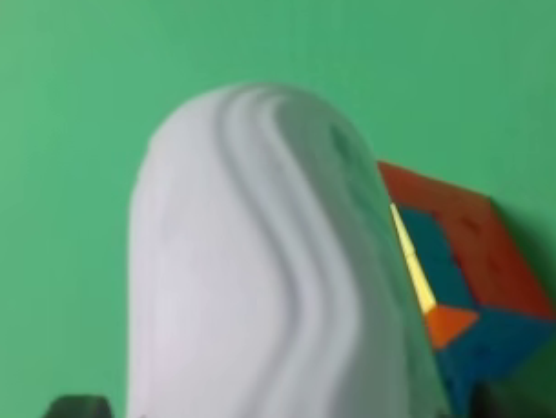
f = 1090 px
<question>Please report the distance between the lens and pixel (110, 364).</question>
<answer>Depth: 52.0 centimeters.</answer>
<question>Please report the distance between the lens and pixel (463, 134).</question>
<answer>Depth: 38.2 centimeters.</answer>
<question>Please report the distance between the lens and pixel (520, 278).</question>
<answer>Depth: 34.1 centimeters.</answer>
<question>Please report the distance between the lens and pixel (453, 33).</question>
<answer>Depth: 39.7 centimeters.</answer>
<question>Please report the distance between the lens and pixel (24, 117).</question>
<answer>Depth: 65.9 centimeters.</answer>
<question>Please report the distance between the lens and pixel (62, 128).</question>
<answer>Depth: 61.6 centimeters.</answer>
